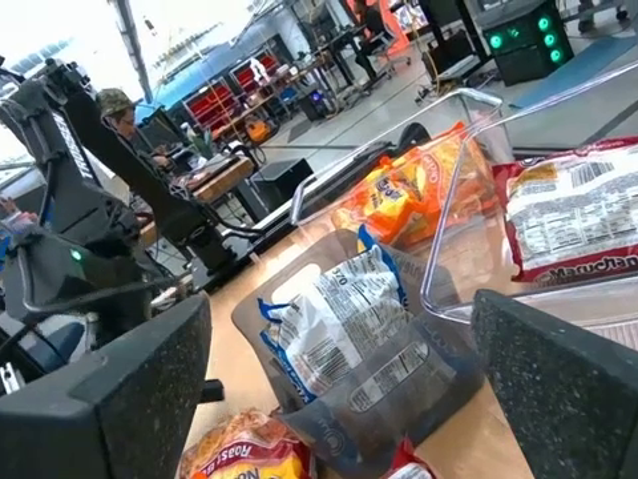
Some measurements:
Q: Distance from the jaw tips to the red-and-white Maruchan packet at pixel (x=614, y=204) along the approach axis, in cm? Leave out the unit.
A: 17.1
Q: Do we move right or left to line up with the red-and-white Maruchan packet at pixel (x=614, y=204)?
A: right
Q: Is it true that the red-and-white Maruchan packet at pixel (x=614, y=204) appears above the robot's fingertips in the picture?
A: yes
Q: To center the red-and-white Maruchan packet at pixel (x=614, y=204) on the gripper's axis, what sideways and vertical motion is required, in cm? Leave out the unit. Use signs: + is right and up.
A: (19.2, -2.1)
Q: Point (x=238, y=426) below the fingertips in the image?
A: yes
